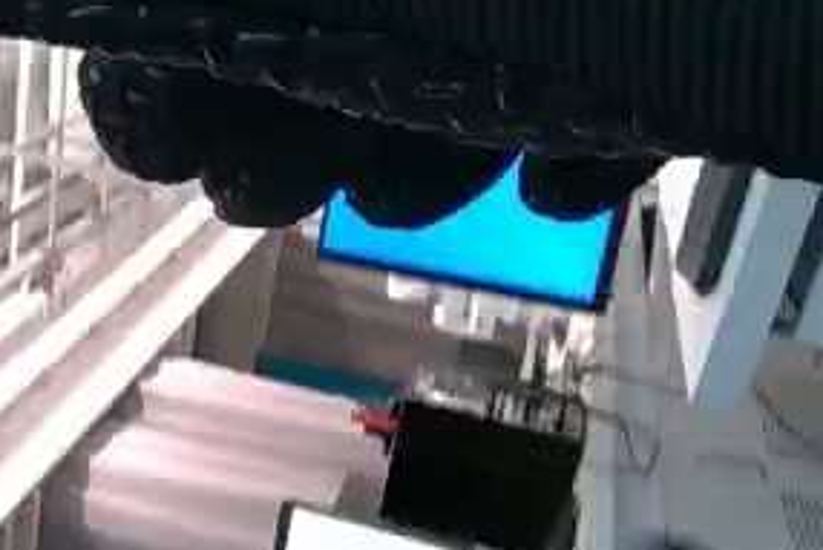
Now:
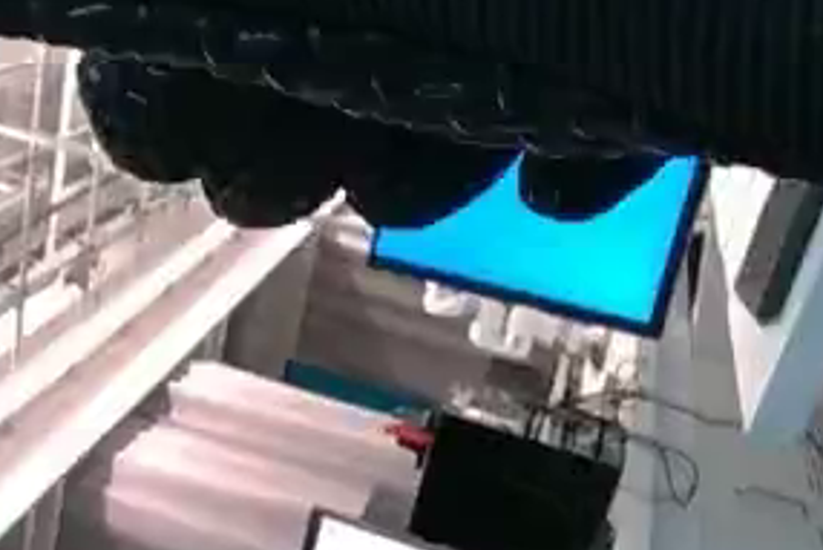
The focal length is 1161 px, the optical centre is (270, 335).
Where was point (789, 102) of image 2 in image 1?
on the gripper
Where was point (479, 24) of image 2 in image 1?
on the gripper
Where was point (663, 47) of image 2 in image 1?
on the gripper
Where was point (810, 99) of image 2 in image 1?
on the gripper
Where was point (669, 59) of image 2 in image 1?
on the gripper
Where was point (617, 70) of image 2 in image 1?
on the gripper
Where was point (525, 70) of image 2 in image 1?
on the gripper
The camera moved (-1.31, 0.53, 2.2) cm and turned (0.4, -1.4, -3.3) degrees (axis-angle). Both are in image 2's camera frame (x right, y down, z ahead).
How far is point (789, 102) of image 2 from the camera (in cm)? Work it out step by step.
Match in image 1: it moves with the camera, so can't triangulate
Depth ≈ 6.1 cm
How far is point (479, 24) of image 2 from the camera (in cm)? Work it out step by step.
Match in image 1: it moves with the camera, so can't triangulate
Depth ≈ 6.5 cm
